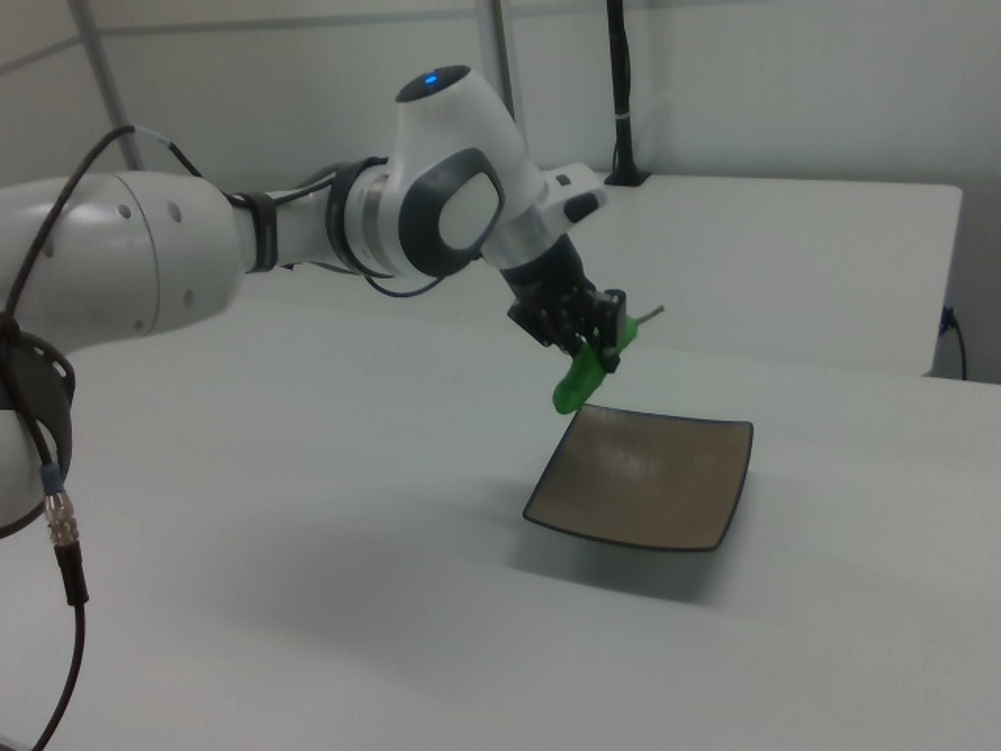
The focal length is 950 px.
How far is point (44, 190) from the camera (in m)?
0.58
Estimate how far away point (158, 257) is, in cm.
59.7
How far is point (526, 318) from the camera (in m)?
0.99
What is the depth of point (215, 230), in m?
0.62
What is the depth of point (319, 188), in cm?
82.8
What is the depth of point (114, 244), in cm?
57.8
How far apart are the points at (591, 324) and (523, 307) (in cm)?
7.7
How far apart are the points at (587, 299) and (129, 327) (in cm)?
44.9
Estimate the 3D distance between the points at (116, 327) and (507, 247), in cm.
37.0
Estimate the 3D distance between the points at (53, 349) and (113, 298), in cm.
5.1
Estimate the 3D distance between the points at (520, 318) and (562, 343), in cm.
5.1
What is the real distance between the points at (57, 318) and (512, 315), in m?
0.51
